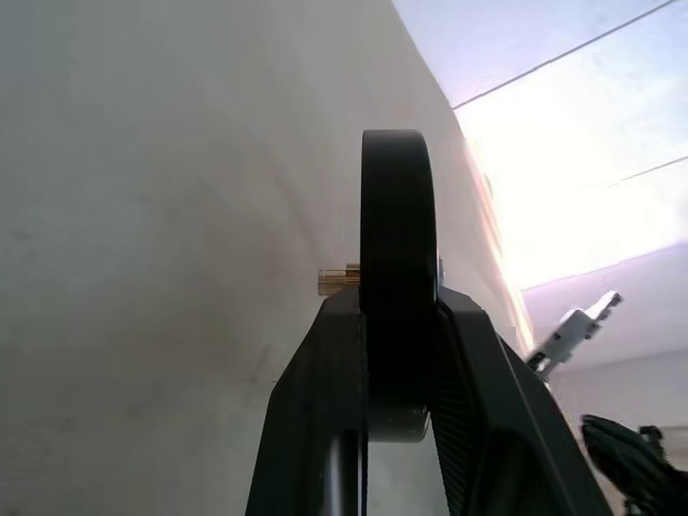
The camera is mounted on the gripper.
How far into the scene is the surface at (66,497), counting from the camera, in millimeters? 78
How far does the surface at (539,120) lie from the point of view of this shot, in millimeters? 884
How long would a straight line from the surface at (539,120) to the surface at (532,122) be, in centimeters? 1.3
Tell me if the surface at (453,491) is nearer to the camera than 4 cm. no
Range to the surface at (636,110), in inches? 33.3
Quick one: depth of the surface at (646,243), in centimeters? 104.2
